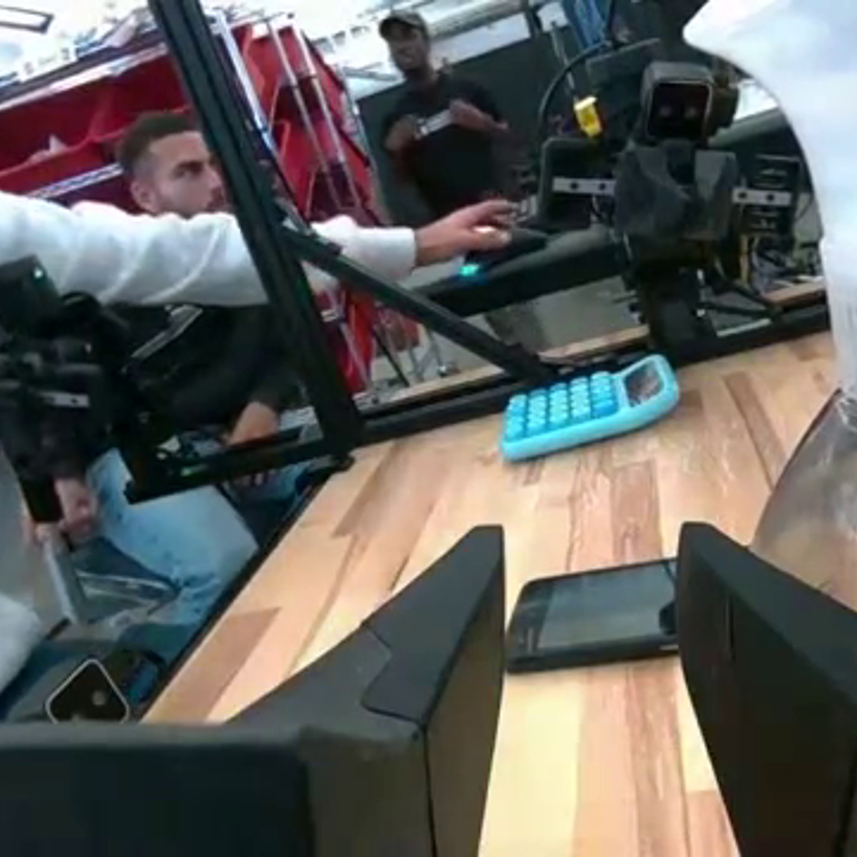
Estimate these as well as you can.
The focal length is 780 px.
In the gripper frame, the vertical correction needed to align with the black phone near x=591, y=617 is 17.4 centimetres down.
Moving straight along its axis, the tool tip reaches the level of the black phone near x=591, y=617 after 24.2 centimetres.
